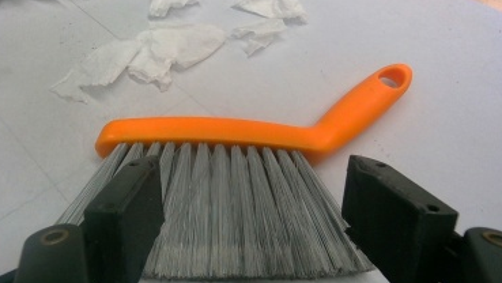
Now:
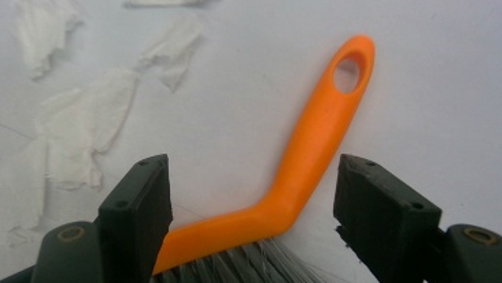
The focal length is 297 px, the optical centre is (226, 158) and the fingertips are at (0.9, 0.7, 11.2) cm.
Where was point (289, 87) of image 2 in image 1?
[339, 83]
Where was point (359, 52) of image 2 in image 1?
[401, 70]
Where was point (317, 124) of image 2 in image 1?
[362, 97]
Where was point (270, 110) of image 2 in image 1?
[320, 91]
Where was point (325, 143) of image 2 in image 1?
[368, 111]
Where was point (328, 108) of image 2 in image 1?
[372, 89]
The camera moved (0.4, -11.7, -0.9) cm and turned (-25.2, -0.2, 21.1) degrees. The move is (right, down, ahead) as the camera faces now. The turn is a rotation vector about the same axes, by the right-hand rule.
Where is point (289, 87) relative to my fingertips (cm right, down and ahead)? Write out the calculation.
Same point in image 1: (339, 83)
Lens distortion: small
With the camera's turn undone = (339, 83) rotated by (25.2, 0.2, -21.1) degrees = (300, -136)
Shift in y = -136 - 87 = -223 px
Pixels from centre = -136 - 158 = -294 px
Depth = (focal length * move down - pixels from centre * move ahead) / shift = (297 * (-11.7) - (-294) * (-0.9)) / (-223) = (-3474.9 - 264.6) / (-223) = -3739.5 / (-223) = 16.8 cm
Right of the camera = (x - centre x) * depth / focal length = (289 - 226) * 16.8 / 297 = 3.6 cm
Down from the camera = (y - centre y) * depth / focal length = (87 - 158) * 16.8 / 297 = -4.0 cm
Offset = (right, down, depth) - fingertips = (3.6, -4.0, 16.8) - (0.9, 0.7, 11.2) = (2.7, -4.7, 5.6) cm
Would closing now pinch that exact spot? no
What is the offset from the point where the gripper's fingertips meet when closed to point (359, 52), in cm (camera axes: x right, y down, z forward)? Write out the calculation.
Same point in image 1: (401, 70)
Lens distortion: small
With the camera's turn undone = (401, 70) rotated by (25.2, 0.2, -21.1) degrees = (376, -194)
Shift in y = -194 - 52 = -246 px
Pixels from centre = -194 - 158 = -352 px
Depth = (focal length * move down - pixels from centre * move ahead) / shift = (297 * (-11.7) - (-352) * (-0.9)) / (-246) = (-3474.9 - 316.8) / (-246) = -3791.7 / (-246) = 15.4 cm
Right of the camera = (x - centre x) * depth / focal length = (359 - 226) * 15.4 / 297 = 6.9 cm
Down from the camera = (y - centre y) * depth / focal length = (52 - 158) * 15.4 / 297 = -5.5 cm
Offset = (right, down, depth) - fingertips = (6.9, -5.5, 15.4) - (0.9, 0.7, 11.2) = (6.0, -6.2, 4.2) cm
Would closing now pinch that exact spot? no
